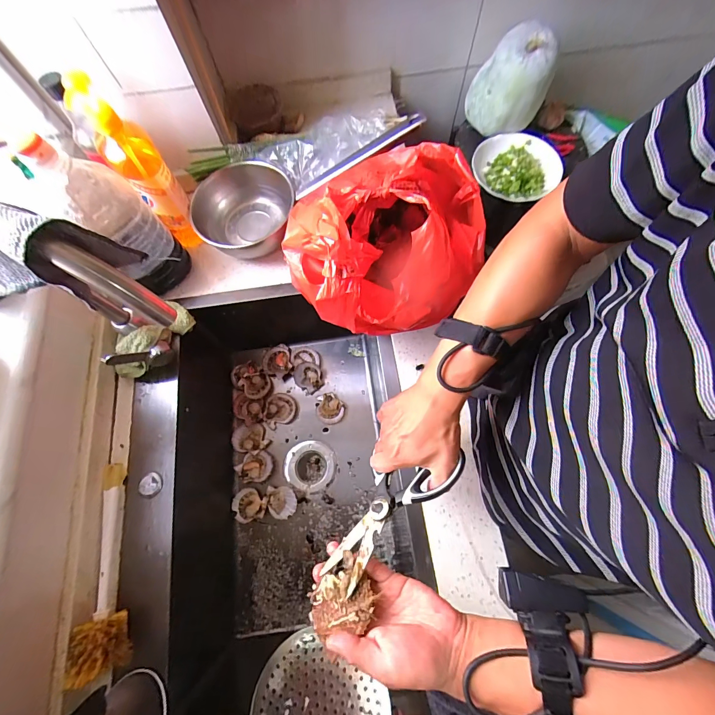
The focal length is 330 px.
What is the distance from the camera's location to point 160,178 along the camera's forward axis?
1.748ft

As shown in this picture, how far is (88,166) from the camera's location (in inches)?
17.86

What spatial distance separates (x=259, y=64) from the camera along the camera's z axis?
30.89 inches

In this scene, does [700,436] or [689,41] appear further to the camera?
[689,41]

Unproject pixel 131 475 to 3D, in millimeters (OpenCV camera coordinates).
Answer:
(-357, 187, 528)

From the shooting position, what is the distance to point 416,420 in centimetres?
36.1

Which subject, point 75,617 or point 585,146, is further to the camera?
point 585,146

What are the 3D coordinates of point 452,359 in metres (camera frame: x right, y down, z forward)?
(0.098, 0.002, 0.343)

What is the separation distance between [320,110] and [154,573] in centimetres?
95.4

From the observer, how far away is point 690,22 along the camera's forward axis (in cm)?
73.5

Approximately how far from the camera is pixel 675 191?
0.231m

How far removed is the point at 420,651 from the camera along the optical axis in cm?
29.1

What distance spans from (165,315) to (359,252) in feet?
0.701

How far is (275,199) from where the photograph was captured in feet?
2.166

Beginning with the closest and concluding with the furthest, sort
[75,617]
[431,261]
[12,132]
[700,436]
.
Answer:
[700,436] → [431,261] → [75,617] → [12,132]

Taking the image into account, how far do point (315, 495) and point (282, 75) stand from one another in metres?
1.029

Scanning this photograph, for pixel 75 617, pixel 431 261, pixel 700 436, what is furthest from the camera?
pixel 75 617

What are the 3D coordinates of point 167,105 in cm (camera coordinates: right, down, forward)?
(-31.8, -42.1, 55.8)

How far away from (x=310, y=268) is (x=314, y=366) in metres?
0.354

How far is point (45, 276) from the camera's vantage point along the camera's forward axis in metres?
0.265

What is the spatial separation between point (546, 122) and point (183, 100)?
2.505 ft

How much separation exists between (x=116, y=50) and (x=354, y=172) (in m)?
0.379

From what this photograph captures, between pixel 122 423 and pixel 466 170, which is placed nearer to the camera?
pixel 466 170
